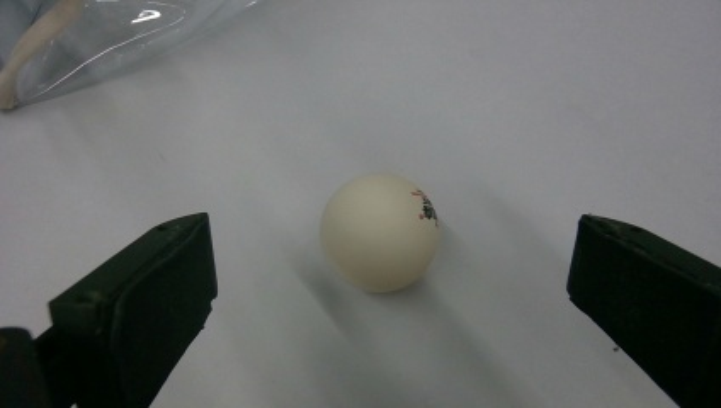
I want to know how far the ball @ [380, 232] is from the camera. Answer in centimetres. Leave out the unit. 10.9
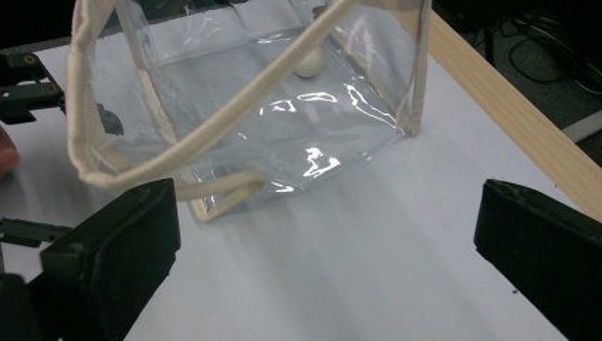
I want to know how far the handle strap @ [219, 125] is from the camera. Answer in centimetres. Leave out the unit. 12.9
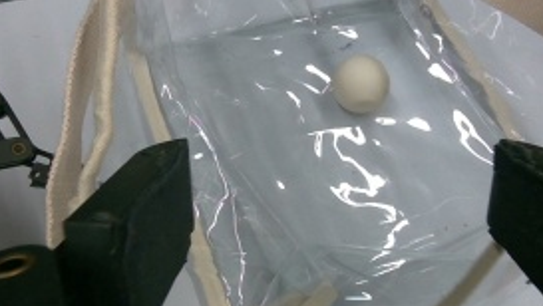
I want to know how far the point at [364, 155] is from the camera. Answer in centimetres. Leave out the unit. 30.0
